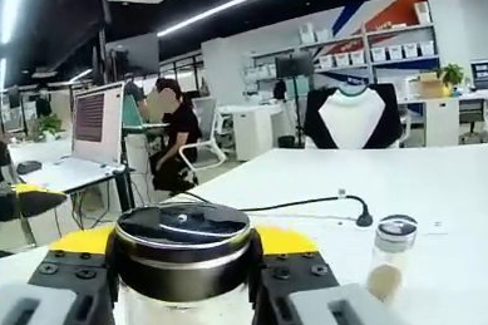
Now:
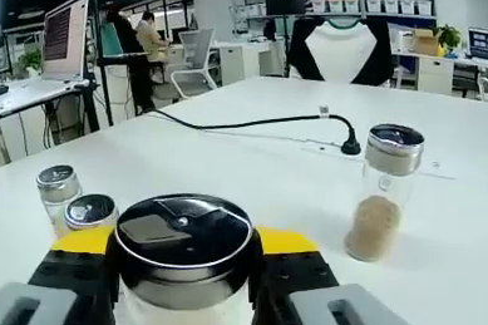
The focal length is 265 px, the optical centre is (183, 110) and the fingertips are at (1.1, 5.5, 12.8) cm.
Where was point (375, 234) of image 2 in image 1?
[383, 295]
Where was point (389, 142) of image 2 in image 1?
[392, 235]
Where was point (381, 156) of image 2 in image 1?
[386, 243]
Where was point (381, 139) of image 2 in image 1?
[386, 232]
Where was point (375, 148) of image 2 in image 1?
[382, 238]
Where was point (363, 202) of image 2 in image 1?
[372, 272]
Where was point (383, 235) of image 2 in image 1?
[389, 295]
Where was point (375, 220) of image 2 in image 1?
[383, 285]
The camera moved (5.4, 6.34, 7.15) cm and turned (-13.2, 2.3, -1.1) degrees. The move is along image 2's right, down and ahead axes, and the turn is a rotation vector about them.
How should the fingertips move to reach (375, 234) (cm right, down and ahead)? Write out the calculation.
Same point in image 1: (383, 295)
Lens distortion: too large to triangulate
Estimated depth ≈ 16.9 cm
Right of the camera ≈ 17.1 cm
Down from the camera ≈ 11.0 cm
From the fingertips = (right, down, depth) - fingertips = (17.1, 11.0, 16.9) - (1.1, 5.5, 12.8) = (16.0, 5.5, 4.1) cm
If I closed now, would that point be between the fingertips? no
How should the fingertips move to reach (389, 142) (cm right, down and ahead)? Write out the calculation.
Same point in image 1: (392, 235)
Lens distortion: too large to triangulate
Estimated depth ≈ 15.7 cm
Right of the camera ≈ 15.9 cm
Down from the camera ≈ 2.5 cm
From the fingertips = (right, down, depth) - fingertips = (15.9, 2.5, 15.7) - (1.1, 5.5, 12.8) = (14.8, -3.0, 2.9) cm
If I closed now, would that point be between the fingertips? no
